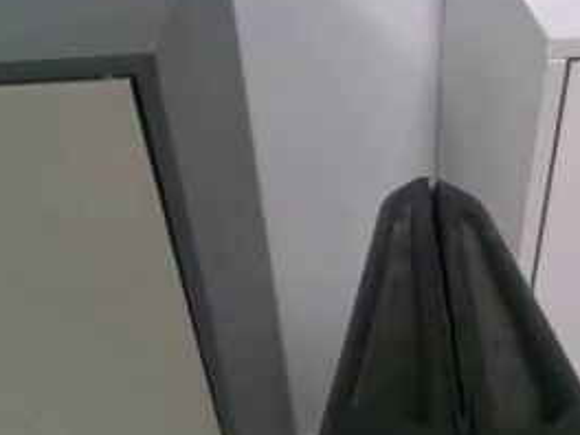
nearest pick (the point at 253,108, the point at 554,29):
point at 554,29
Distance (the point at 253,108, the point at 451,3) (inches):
7.4
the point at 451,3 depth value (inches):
19.7
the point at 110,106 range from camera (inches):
12.5
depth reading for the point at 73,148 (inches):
13.1
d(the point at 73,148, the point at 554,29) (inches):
8.5
